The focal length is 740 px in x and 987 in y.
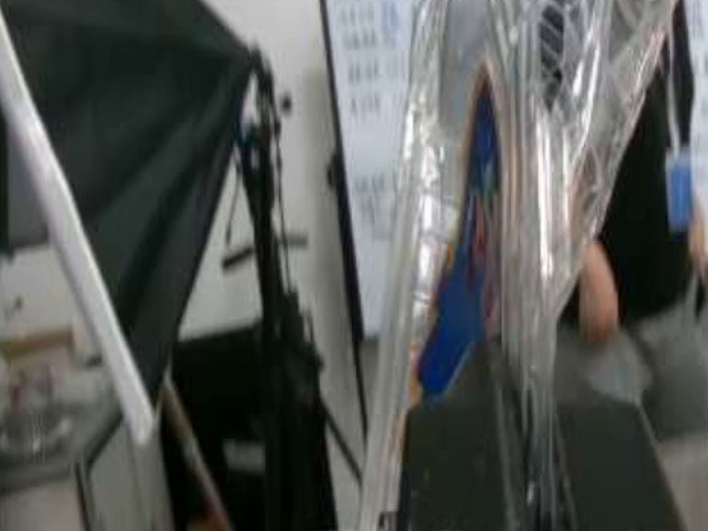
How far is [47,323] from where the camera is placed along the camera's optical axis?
2.26 meters

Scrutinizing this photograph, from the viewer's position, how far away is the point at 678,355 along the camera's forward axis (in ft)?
5.33

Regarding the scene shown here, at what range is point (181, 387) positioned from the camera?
8.014ft

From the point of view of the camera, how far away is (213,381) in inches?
95.39

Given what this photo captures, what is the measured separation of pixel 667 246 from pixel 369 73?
108.7 cm

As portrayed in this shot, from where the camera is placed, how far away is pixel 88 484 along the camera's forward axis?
1.61 metres

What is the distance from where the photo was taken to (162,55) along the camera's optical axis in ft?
3.73

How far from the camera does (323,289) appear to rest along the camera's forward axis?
8.154 ft

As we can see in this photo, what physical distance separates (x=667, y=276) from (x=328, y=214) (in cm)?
120.0

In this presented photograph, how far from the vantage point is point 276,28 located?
2477 millimetres

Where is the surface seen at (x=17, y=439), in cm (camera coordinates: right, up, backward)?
(-68.7, -27.4, -159.1)

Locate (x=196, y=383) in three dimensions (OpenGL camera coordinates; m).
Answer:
(-0.499, -0.291, -2.432)

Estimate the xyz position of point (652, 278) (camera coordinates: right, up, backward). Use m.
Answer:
(0.672, -0.021, -1.585)

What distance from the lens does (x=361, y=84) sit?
7.690 feet
